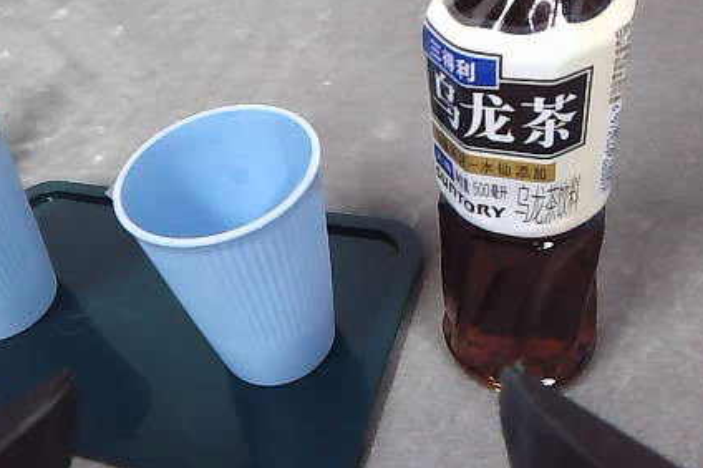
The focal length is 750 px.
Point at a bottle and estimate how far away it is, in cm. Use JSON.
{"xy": [528, 27], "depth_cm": 19.8}
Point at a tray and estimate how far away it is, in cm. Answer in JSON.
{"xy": [166, 415], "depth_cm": 33.5}
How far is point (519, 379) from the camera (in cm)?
11.5
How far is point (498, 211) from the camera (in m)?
0.240
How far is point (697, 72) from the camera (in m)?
0.436
